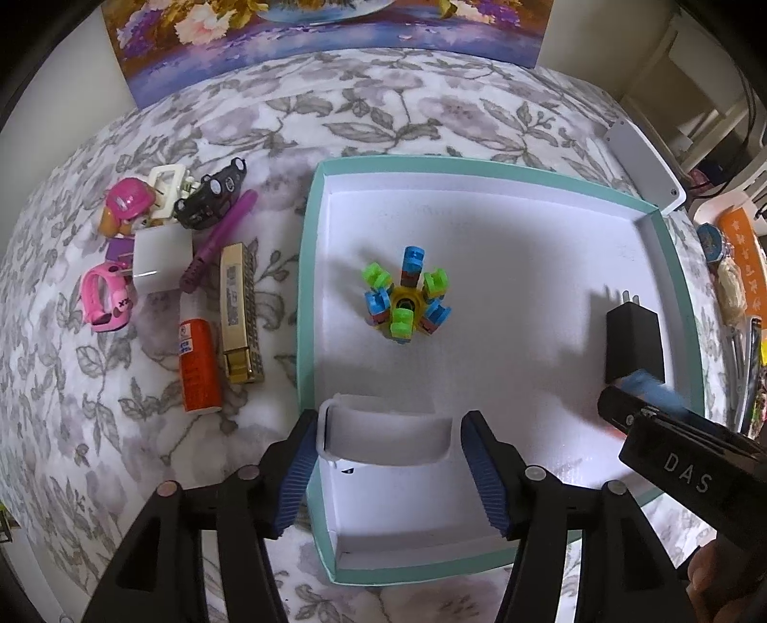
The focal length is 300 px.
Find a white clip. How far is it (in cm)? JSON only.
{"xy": [383, 436], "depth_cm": 10.0}
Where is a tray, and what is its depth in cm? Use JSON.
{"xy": [307, 306], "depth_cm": 13.6}
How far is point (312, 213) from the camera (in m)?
0.15
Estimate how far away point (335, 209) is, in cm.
17.3
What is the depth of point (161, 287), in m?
0.14
